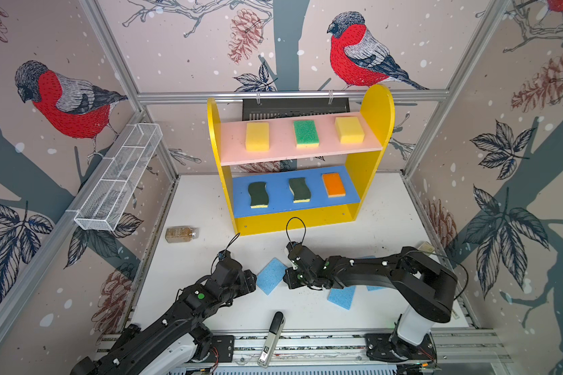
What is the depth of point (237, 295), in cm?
73.4
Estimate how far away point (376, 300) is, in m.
0.85
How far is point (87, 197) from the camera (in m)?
0.68
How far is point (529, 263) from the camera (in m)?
0.65
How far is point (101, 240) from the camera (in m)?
0.78
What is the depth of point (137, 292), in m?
0.91
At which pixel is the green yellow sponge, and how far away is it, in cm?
(306, 137), 73.9 cm
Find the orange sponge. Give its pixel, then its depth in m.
(334, 187), 0.967 m
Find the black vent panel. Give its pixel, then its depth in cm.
(253, 109), 95.6 cm
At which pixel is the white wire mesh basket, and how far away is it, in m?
(102, 210), 0.708 m
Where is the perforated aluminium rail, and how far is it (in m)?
(364, 374), 0.705 m
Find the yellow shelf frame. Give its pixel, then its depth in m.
(382, 114), 0.685 m
